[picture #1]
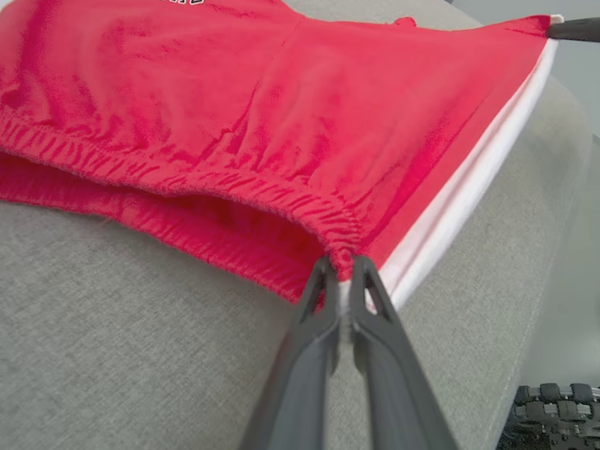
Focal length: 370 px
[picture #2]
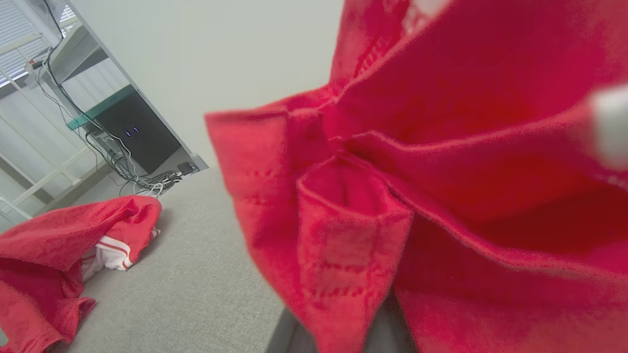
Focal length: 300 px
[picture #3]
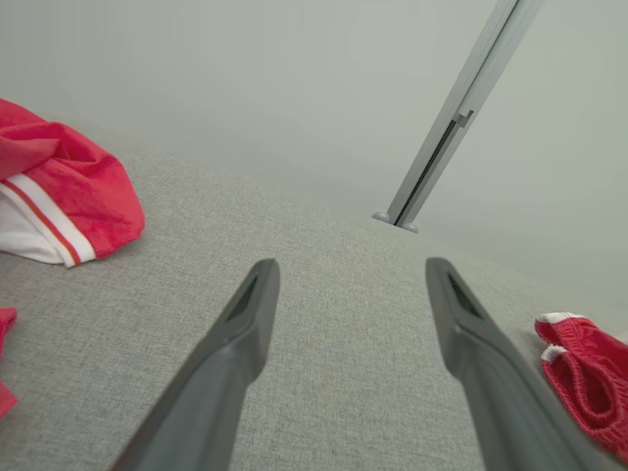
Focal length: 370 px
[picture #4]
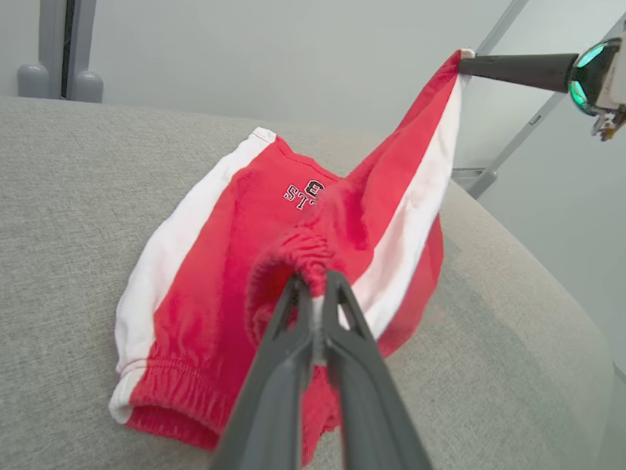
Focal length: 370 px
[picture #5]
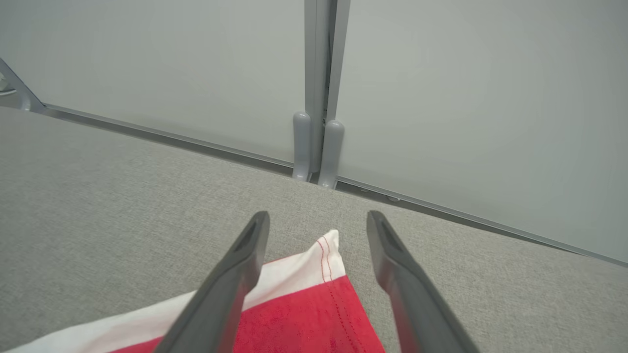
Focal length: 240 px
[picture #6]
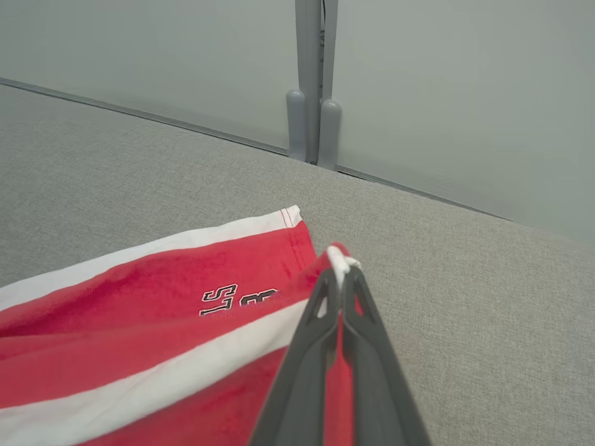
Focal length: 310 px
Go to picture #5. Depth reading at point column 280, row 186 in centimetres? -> Point column 280, row 186 sits 24.5 cm from the camera.
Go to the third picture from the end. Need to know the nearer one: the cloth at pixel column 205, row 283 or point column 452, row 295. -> Comparing how far the cloth at pixel column 205, row 283 and point column 452, row 295 are from the camera, the nearer is the cloth at pixel column 205, row 283.
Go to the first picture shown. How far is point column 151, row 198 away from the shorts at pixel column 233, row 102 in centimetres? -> The distance of point column 151, row 198 from the shorts at pixel column 233, row 102 is about 7.4 cm.
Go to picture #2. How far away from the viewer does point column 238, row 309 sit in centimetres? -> Point column 238, row 309 lies at roughly 24.0 cm from the camera.
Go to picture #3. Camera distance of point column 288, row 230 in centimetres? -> Looking through the camera, point column 288, row 230 is about 34.8 cm away.
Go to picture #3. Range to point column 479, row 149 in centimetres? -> Point column 479, row 149 is at a depth of 70.4 cm.
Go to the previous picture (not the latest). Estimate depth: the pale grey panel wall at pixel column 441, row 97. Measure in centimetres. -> The distance from the camera to the pale grey panel wall at pixel column 441, row 97 comes out to 37.5 cm.
